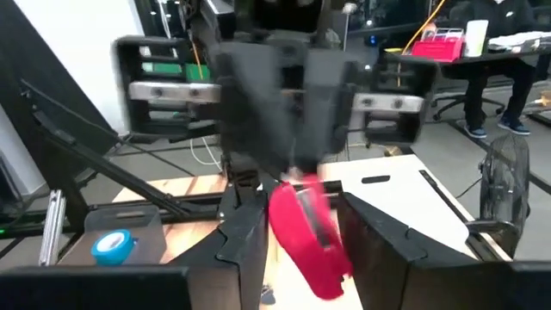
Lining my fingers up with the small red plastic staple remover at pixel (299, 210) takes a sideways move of 0.004 metres left.
